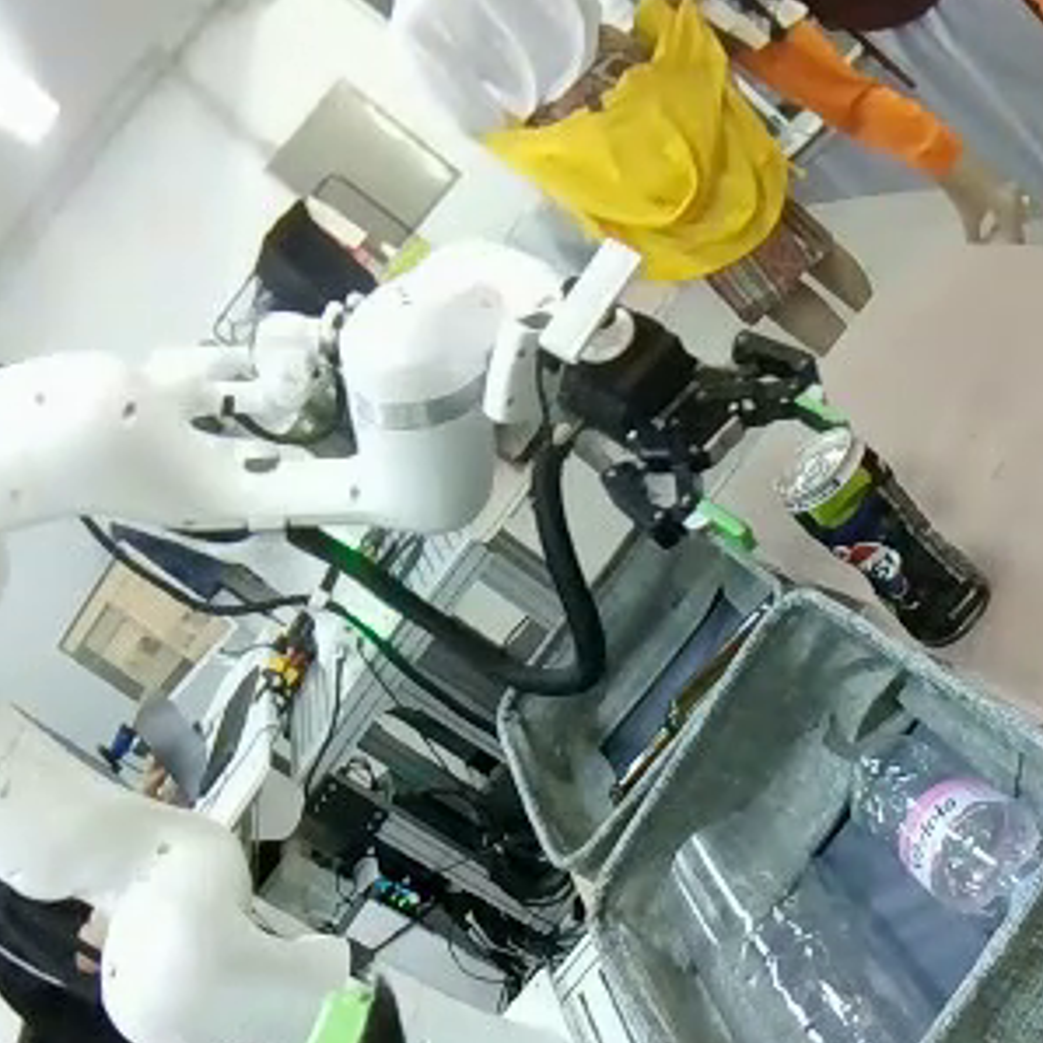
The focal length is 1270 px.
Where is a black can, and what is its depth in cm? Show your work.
Pixel: (880, 533)
Edges: (803, 455), (974, 626)
Size in the image = sqrt((974 - 803)**2 + (626 - 455)**2) = 242 px
Real size ~ 14.1 cm
Distance from the camera = focal length * real size / size in the image = 1270 * 14.1 / 242 = 74.0 cm
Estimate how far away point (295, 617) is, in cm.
267.1
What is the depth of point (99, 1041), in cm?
254.9
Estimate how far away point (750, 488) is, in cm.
108.0
